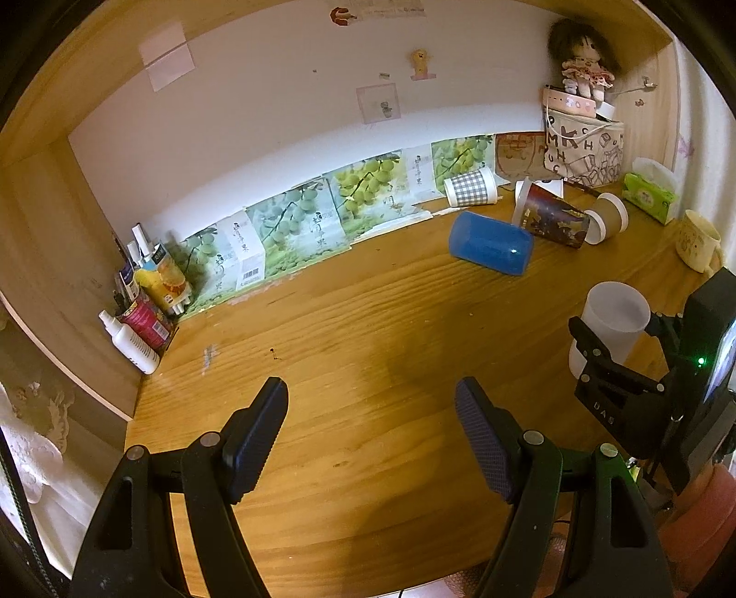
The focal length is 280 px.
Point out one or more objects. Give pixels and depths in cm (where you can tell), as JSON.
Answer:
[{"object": "brown paper cup", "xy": [610, 216]}, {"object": "blue cup", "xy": [491, 249], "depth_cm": 31.9}, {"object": "cream mug", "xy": [697, 239]}, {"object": "checked cup", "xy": [469, 186], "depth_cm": 43.6}, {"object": "frosted white cup", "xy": [610, 322], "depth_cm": 16.5}, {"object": "wooden counter", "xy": [368, 331], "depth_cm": 33.2}]

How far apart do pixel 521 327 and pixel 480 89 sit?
1.562 feet

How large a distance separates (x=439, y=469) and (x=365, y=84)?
1.792 ft

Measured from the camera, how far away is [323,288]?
406mm

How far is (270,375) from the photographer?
318mm

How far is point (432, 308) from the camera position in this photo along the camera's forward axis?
333mm

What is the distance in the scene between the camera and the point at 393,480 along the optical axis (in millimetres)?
211

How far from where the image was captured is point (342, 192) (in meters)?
0.500

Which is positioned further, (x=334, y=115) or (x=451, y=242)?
(x=334, y=115)

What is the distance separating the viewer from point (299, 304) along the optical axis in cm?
39.4

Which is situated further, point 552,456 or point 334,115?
point 334,115

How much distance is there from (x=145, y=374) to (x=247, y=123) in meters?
0.462

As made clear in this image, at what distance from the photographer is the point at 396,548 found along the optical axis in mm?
167

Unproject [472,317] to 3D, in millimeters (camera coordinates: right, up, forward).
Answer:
(119, -11, 310)

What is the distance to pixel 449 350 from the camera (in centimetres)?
28.9

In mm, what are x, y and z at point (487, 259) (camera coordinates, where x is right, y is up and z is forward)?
(149, 61, 330)

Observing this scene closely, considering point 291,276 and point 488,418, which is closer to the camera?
point 488,418

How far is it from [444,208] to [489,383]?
13.81 inches
